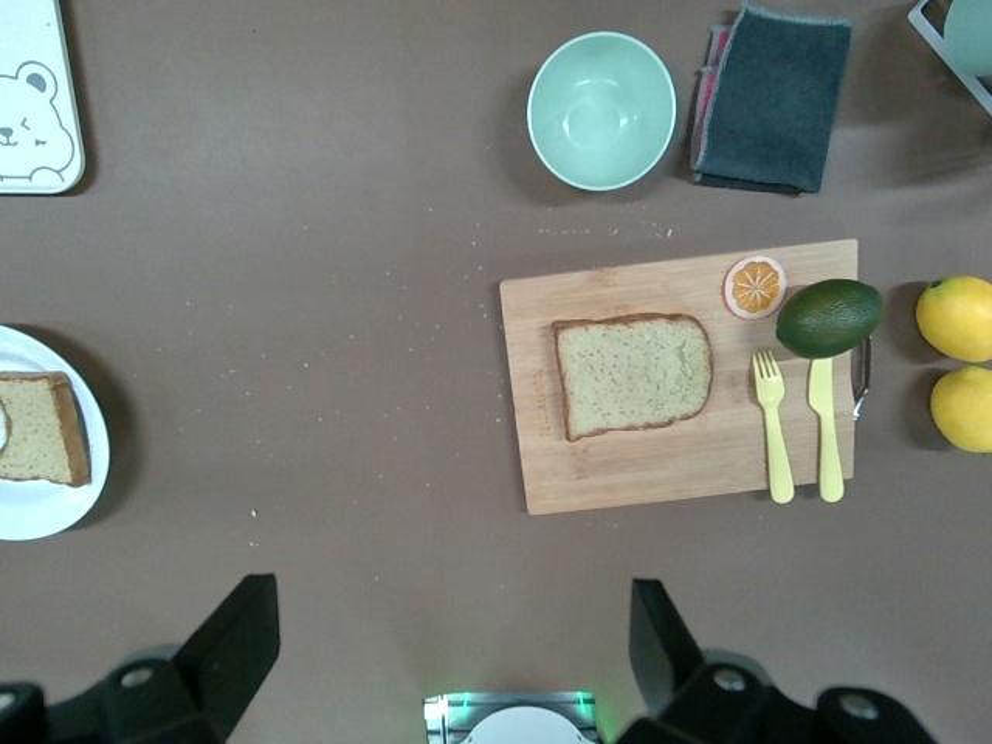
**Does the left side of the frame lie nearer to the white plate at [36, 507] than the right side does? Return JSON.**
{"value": "yes"}

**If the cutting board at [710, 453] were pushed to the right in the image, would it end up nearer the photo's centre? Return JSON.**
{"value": "no"}

